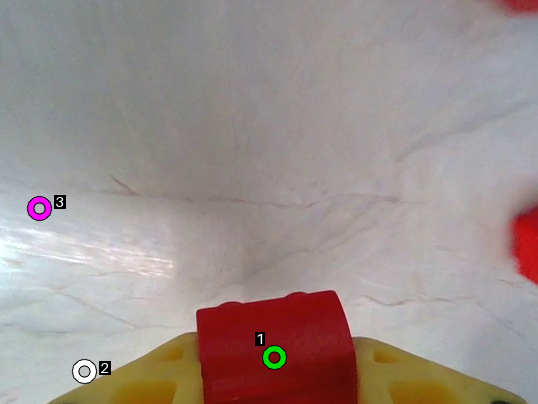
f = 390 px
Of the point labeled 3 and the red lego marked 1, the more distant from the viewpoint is the point labeled 3.
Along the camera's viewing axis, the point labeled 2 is 5.4 in out.
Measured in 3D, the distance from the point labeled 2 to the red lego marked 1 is 3.8 in.
